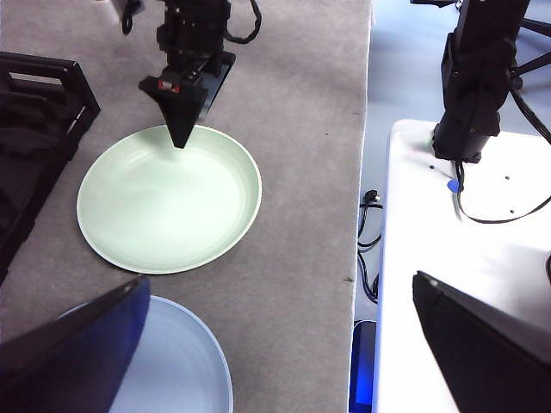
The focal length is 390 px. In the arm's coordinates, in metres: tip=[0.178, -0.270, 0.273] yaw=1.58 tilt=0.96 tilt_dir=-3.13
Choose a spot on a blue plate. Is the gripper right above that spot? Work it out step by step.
Blue plate: at (185, 371)
Going straight down, the gripper lands at: (287, 402)
Error right in the picture ≈ -0.092 m
Error up in the picture ≈ 0.026 m
Picture right, in the arm's axes = (cos(yaw), sin(yaw)) = (cos(1.58), sin(1.58)) = (-0.009, 1.000)
Picture up, in the arm's axes = (-sin(yaw), cos(yaw)) = (-1.000, -0.009)
Move = error right × picture right + error up × picture up = -0.092 × (-0.009, 1.000) + 0.026 × (-1.000, -0.009) = (-0.025, -0.092) m
Goal = tip + move = (0.178, -0.270) + (-0.025, -0.092) = (0.153, -0.362) m
Distance to move = √((-0.025)² + (-0.092)²) = 0.095 m
Lined up (within 0.02 m)? 0.095 ≥ 0.02, so no
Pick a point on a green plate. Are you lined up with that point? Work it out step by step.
Green plate: at (168, 202)
Going straight down, the gripper lands at: (287, 402)
Error right in the picture ≈ -0.135 m
Error up in the picture ≈ 0.209 m
Picture right, in the arm's axes = (cos(yaw), sin(yaw)) = (cos(1.58), sin(1.58)) = (-0.009, 1.000)
Picture up, in the arm's axes = (-sin(yaw), cos(yaw)) = (-1.000, -0.009)
Move = error right × picture right + error up × picture up = -0.135 × (-0.009, 1.000) + 0.209 × (-1.000, -0.009) = (-0.208, -0.137) m
Goal = tip + move = (0.178, -0.270) + (-0.208, -0.137) = (-0.030, -0.407) m
Distance to move = √((-0.208)² + (-0.137)²) = 0.249 m
Lined up (within 0.02 m)? 0.249 ≥ 0.02, so no
